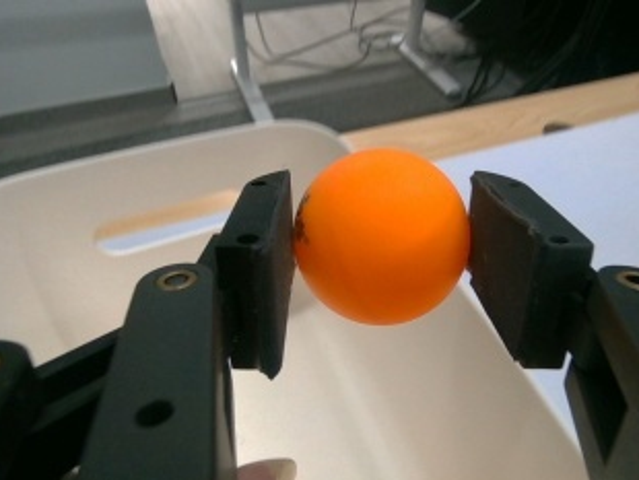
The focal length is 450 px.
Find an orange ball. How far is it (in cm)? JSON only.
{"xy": [382, 235], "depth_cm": 10.4}
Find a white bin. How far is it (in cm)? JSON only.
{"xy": [40, 248], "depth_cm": 21.9}
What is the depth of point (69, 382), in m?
0.072
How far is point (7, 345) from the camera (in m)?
0.064
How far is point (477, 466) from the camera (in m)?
0.188
